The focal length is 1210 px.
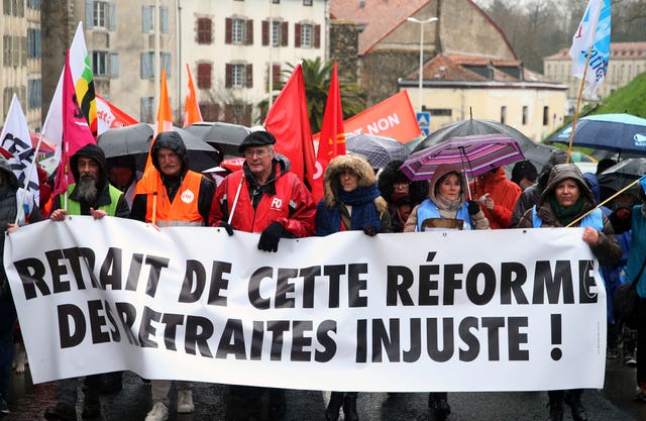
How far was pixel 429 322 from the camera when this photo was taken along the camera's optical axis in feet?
26.2

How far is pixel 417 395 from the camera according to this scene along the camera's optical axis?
9133 millimetres

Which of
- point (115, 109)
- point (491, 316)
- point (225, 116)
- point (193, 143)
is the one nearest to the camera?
point (491, 316)

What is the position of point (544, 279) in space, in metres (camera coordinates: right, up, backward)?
(1.46, -0.45, -7.97)

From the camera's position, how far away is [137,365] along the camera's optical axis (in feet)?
26.4

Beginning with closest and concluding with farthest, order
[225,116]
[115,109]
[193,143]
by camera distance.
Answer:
[193,143], [115,109], [225,116]

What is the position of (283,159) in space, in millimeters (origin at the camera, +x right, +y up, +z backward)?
(-281, 363, -8500)

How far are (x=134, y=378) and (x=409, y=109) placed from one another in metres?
7.66

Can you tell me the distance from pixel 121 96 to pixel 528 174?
55.2 m

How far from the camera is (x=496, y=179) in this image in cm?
1093

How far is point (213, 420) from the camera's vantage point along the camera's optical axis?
8.36m

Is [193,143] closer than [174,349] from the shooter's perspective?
No

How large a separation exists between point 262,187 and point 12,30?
145 ft

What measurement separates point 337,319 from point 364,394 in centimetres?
133

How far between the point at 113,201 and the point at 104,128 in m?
5.77

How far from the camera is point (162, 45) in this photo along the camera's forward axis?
65750mm

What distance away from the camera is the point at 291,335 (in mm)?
8016

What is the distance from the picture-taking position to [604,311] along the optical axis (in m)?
7.88

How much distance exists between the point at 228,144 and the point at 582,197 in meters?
5.87

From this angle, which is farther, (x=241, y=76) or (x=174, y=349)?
(x=241, y=76)

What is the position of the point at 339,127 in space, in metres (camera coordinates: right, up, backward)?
(0.14, 0.71, -10.41)

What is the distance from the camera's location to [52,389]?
30.6ft
